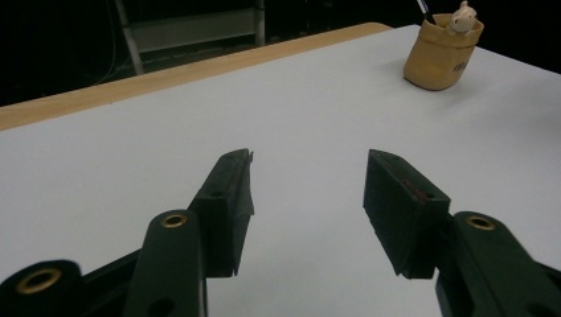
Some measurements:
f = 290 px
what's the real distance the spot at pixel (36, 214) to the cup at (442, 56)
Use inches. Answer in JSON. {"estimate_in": 17.9}
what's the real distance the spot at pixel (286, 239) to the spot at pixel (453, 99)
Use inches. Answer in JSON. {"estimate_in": 12.2}
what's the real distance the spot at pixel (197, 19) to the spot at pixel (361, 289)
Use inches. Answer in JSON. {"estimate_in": 68.2}
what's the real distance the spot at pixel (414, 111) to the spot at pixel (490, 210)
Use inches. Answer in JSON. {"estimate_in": 6.0}
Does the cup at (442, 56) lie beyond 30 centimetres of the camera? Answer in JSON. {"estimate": true}
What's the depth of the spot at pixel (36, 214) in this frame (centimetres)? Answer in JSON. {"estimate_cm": 22.3}
